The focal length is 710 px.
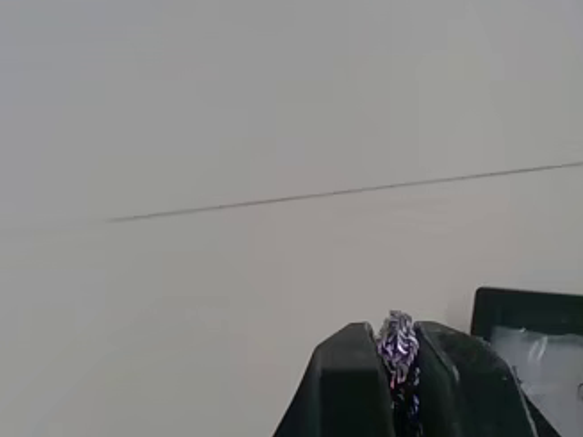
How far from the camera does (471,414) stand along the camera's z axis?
0.07 meters

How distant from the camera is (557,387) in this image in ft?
0.68

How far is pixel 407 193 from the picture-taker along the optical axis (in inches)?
11.06

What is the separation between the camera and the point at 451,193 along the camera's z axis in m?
0.28

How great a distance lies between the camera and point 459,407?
6.8cm

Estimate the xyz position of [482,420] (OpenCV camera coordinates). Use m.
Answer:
(0.019, 0.020, 0.066)

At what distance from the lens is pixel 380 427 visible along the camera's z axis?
67mm

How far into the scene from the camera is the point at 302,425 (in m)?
0.07

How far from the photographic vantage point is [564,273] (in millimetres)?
240

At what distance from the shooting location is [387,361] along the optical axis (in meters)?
0.09
